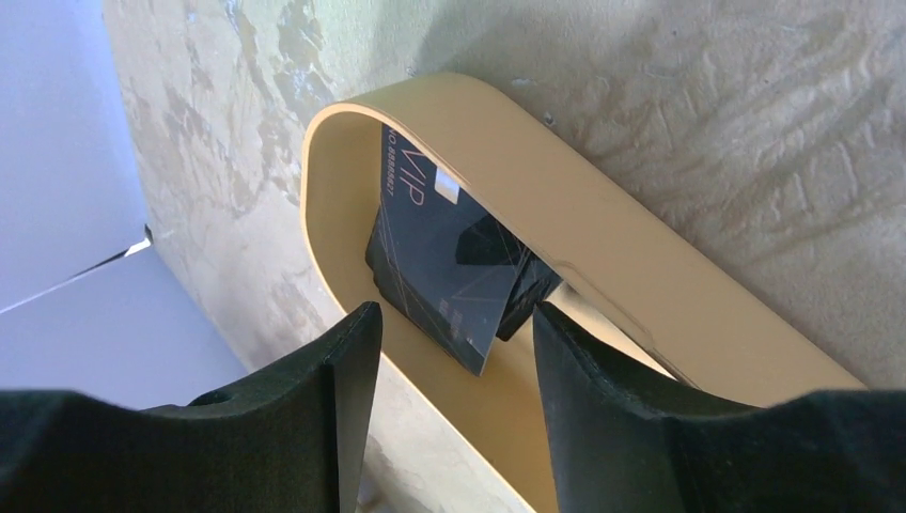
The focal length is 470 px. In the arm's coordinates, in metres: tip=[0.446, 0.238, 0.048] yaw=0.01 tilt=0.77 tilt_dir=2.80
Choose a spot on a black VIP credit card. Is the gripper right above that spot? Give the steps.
Black VIP credit card: pixel (461, 277)
Spot straight below the gripper: (465, 305)
Error right in the image ≈ -0.002 m
Error up in the image ≈ 0.011 m
Image right, in the arm's axes = (cos(yaw), sin(yaw)) = (cos(0.01), sin(0.01)) = (1.000, 0.010)
Image up, in the arm's axes = (-sin(yaw), cos(yaw)) = (-0.010, 1.000)
Move = error right * image right + error up * image up = -0.002 * (1.000, 0.010) + 0.011 * (-0.010, 1.000) = (-0.002, 0.011) m
Goal = tip + move = (0.446, 0.238) + (-0.002, 0.011) = (0.444, 0.249) m
Distance to move = sqrt((-0.002)^2 + 0.011^2) = 0.011 m
Lined up (within 0.02 m)? 0.011 < 0.02, so yes
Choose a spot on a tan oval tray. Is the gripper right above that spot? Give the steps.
Tan oval tray: pixel (677, 305)
Spot straight below the gripper: (465, 305)
Error right in the image ≈ 0.059 m
Error up in the image ≈ 0.035 m
Image right, in the arm's axes = (cos(yaw), sin(yaw)) = (cos(0.01), sin(0.01)) = (1.000, 0.010)
Image up, in the arm's axes = (-sin(yaw), cos(yaw)) = (-0.010, 1.000)
Move = error right * image right + error up * image up = 0.059 * (1.000, 0.010) + 0.035 * (-0.010, 1.000) = (0.059, 0.036) m
Goal = tip + move = (0.446, 0.238) + (0.059, 0.036) = (0.505, 0.274) m
Distance to move = sqrt(0.059^2 + 0.036^2) = 0.069 m
Lined up (within 0.02 m)? 0.069 >= 0.02, so no
